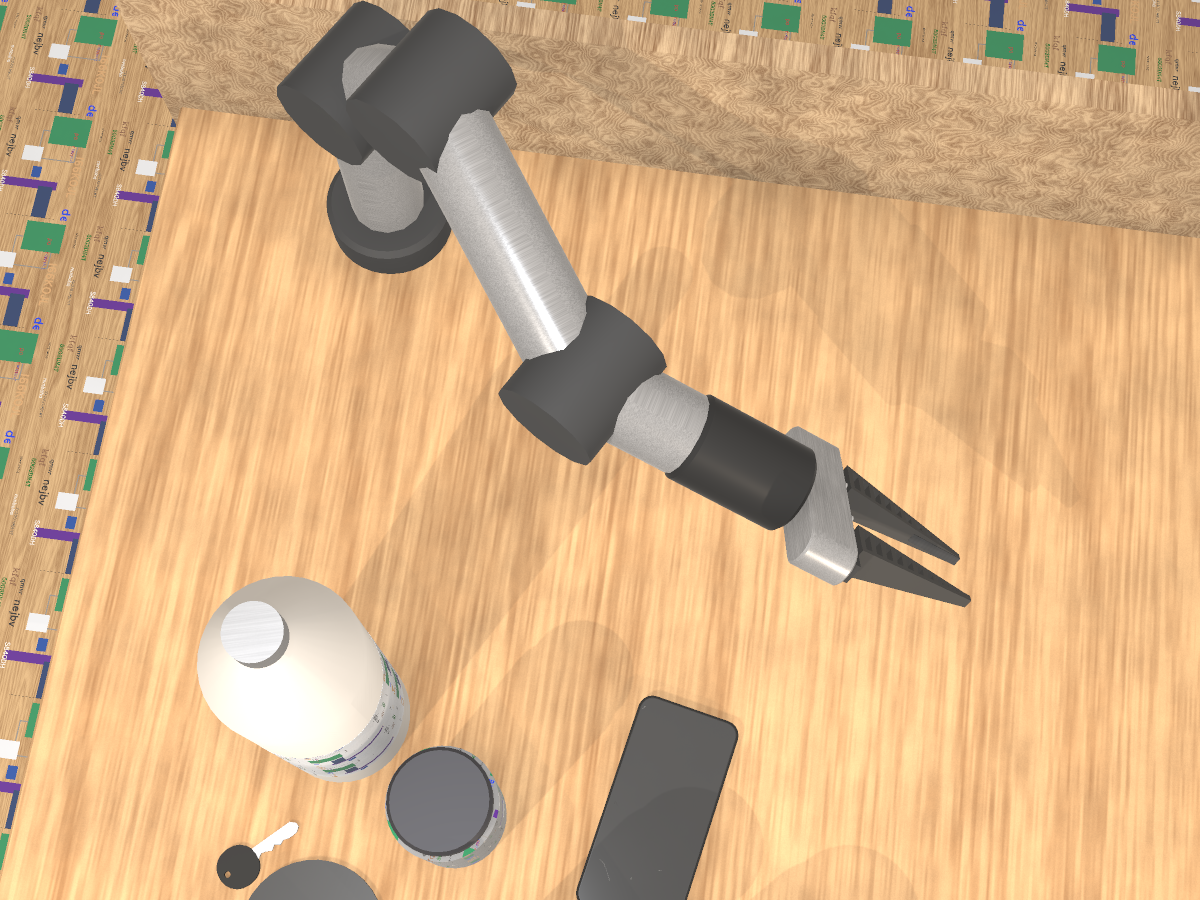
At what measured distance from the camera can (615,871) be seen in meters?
1.03

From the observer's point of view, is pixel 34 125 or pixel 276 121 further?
pixel 34 125

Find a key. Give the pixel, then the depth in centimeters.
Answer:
(248, 858), 103.1 centimeters

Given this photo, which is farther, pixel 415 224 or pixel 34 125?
pixel 34 125

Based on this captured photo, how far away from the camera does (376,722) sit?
0.93 meters

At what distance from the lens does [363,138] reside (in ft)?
3.13

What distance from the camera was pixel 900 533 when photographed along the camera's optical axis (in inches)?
39.37

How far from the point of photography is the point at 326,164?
3.856 feet

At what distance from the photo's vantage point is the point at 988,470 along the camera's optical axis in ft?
3.66

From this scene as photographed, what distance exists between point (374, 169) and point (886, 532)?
0.40 meters

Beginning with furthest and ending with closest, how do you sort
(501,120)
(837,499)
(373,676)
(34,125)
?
1. (34,125)
2. (501,120)
3. (837,499)
4. (373,676)

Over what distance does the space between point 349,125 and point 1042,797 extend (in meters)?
0.62

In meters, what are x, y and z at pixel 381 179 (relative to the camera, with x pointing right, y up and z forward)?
(-0.142, 0.176, 1.045)

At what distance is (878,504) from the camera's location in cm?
99.0

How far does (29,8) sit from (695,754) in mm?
1576

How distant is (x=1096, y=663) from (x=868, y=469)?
20.0 centimetres

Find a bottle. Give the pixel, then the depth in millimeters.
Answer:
(303,679), 799 millimeters

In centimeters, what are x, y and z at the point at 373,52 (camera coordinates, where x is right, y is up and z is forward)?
(-13.1, 23.1, 92.9)

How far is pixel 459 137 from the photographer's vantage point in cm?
88.9
